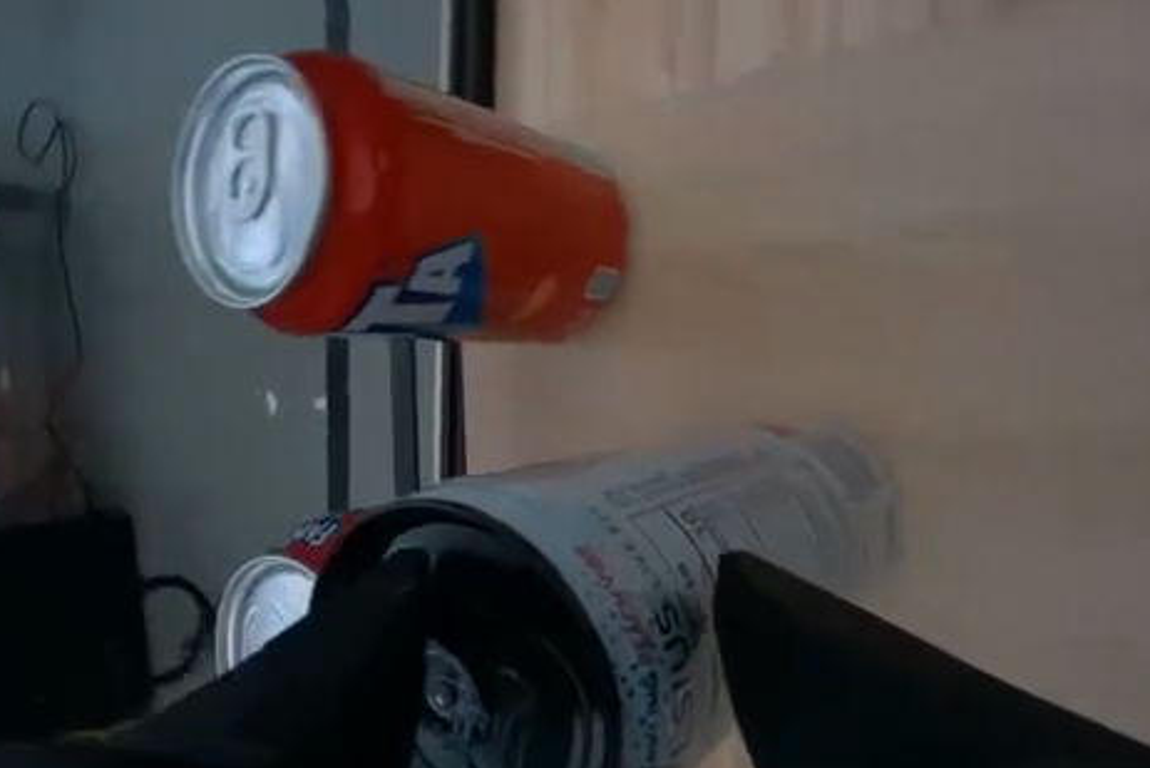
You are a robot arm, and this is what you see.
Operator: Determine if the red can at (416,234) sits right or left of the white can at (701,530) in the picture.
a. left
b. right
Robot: a.
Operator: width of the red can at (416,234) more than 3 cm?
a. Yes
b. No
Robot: a.
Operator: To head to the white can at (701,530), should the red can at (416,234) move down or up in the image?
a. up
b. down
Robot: b.
